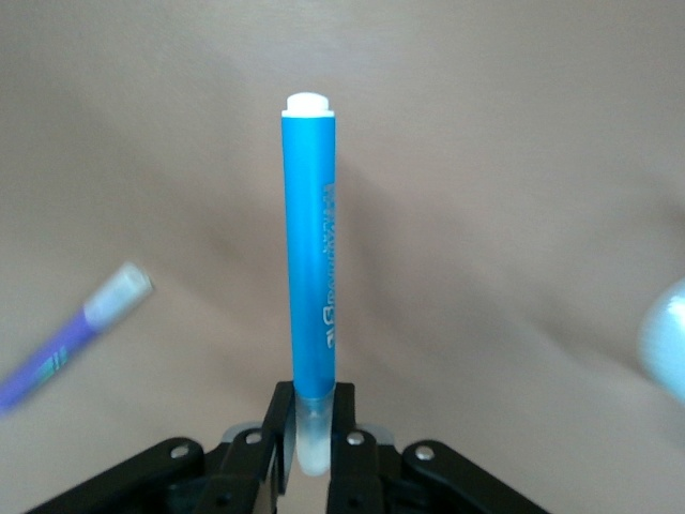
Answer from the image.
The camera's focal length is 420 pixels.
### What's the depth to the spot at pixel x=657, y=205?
approximately 7.7 in

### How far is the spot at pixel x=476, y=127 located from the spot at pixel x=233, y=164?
approximately 4.6 in

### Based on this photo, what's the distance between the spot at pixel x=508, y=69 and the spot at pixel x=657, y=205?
approximately 3.9 in

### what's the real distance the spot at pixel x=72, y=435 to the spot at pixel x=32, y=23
approximately 8.8 in

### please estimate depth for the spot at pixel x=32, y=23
approximately 7.3 in

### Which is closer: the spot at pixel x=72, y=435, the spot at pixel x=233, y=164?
the spot at pixel x=233, y=164

